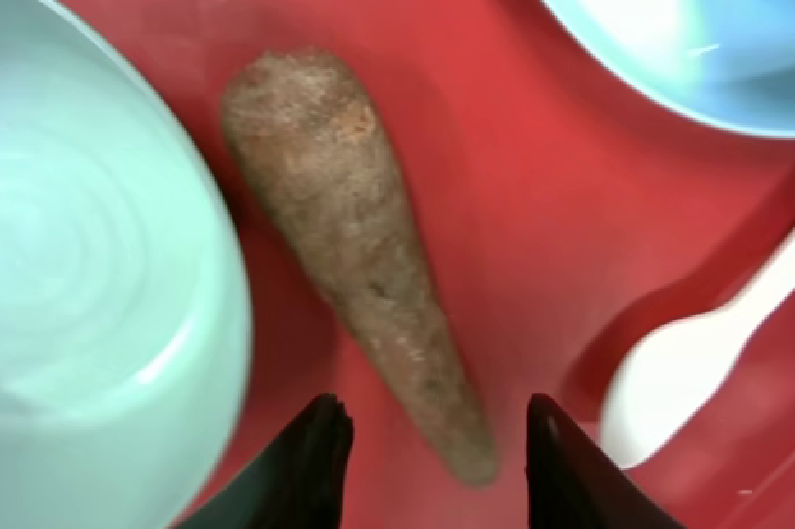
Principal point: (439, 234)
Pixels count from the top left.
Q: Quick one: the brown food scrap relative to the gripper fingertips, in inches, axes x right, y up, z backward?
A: [-0.7, 1.2, -0.7]
